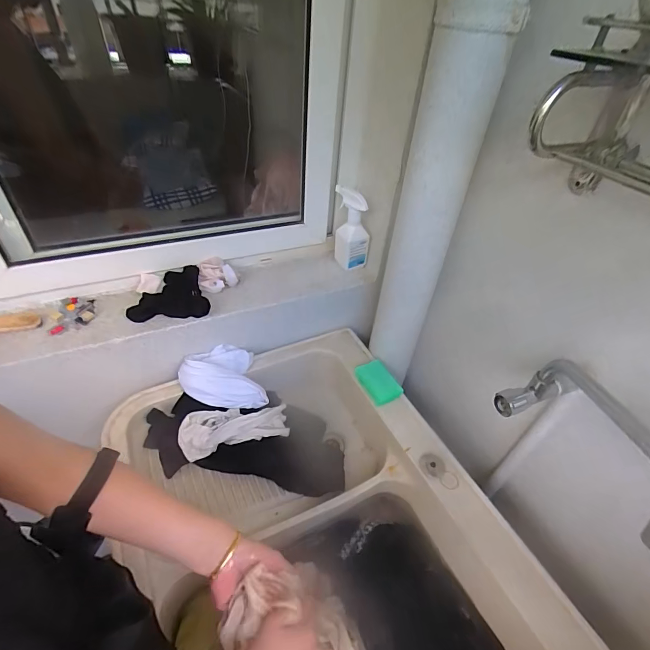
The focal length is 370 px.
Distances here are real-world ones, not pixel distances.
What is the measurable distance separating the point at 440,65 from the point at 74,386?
814mm

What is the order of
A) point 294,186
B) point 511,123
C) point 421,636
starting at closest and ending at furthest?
1. point 511,123
2. point 421,636
3. point 294,186

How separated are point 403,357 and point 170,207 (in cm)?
147.9

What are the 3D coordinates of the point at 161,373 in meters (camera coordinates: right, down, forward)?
(-0.349, 0.103, 0.793)

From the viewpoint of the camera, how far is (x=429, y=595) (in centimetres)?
65.2

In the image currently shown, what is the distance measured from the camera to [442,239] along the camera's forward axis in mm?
687

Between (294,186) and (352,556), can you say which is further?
(294,186)

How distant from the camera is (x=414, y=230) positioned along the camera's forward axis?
0.681 metres

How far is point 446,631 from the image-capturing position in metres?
0.613

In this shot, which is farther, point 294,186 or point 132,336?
point 294,186

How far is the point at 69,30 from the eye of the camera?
4.273 ft

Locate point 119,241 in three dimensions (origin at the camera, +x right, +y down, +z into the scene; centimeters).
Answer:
(-41.6, -16.9, 75.2)

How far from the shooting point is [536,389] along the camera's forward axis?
497 millimetres

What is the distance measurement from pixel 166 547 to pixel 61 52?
1845 millimetres

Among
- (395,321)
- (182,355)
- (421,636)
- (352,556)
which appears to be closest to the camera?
(421,636)

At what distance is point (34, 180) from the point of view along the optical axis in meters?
1.008

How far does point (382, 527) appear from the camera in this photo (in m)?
0.742

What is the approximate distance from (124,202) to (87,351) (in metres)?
1.264

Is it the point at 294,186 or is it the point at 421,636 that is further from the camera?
the point at 294,186

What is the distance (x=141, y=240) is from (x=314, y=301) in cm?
39.0

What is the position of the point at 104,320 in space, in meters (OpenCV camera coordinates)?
(-0.431, -0.009, 0.724)

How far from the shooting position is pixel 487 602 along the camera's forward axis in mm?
613

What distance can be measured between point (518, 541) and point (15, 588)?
0.673 metres
